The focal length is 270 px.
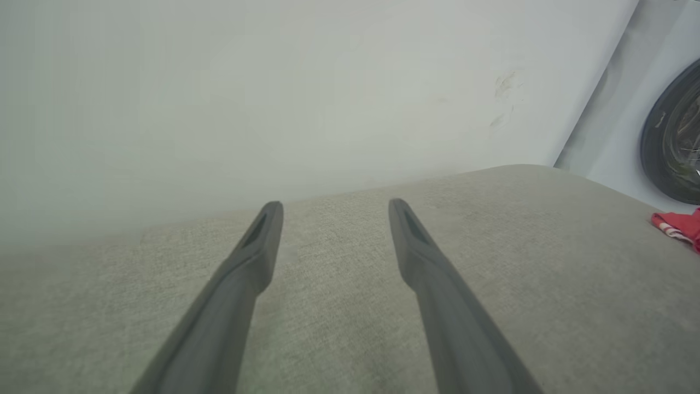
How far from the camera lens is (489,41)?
18.90 inches

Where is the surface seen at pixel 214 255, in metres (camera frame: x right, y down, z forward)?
(-0.092, 0.047, 0.182)

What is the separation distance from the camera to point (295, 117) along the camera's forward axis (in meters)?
0.385

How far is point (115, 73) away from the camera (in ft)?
0.859

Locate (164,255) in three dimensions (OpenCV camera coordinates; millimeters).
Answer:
(-125, 47, 178)

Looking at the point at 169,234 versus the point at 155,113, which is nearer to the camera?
the point at 169,234

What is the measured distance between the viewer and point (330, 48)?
0.366m

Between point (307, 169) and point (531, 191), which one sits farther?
point (307, 169)

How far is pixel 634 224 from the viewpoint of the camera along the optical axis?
0.960 ft

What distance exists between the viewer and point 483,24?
0.453m

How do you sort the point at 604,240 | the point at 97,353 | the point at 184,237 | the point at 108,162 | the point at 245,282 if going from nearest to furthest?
the point at 245,282
the point at 97,353
the point at 184,237
the point at 604,240
the point at 108,162

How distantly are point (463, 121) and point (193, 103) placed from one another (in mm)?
504

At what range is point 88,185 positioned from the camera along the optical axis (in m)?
0.291

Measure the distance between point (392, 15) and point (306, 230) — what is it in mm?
348

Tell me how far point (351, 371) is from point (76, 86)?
0.349 meters

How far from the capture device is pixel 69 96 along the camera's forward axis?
0.251 m

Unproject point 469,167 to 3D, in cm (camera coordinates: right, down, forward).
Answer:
(30.0, -4.6, 66.7)

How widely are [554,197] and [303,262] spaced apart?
1.057ft

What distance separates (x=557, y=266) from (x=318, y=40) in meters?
0.357

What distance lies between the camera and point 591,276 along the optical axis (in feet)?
0.646

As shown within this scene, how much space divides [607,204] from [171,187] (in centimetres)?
56.0

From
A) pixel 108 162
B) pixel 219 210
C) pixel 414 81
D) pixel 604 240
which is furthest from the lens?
pixel 414 81
